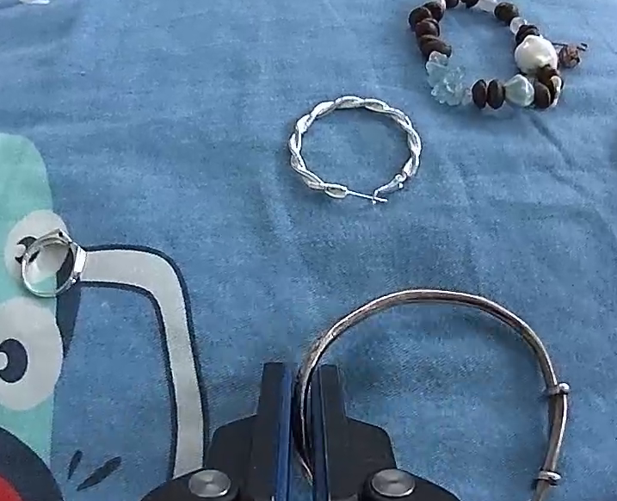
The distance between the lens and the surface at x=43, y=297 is 5.4 inches.
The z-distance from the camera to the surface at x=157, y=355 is 5.1 inches.
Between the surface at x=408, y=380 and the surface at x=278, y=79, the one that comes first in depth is the surface at x=408, y=380.
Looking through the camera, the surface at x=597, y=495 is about 4.3 inches away.
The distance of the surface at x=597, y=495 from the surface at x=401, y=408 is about 2.3 inches.
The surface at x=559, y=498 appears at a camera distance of 4.3 inches.
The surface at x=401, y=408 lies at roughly 4.9 inches from the camera.
